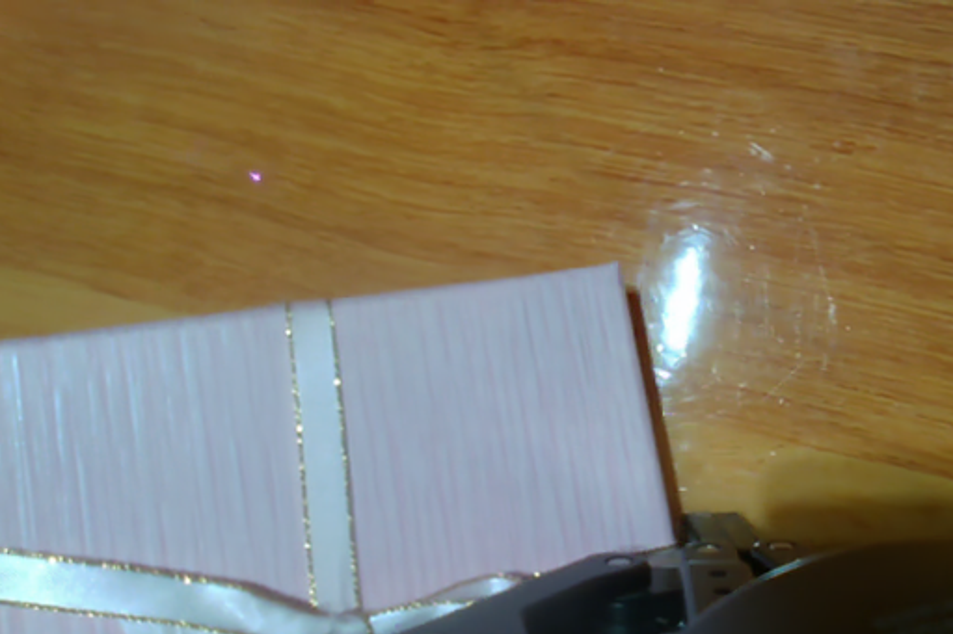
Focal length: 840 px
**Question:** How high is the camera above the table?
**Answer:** The camera is at 23.7 cm.

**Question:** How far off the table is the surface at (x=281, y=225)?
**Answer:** It's 0.0 cm up.

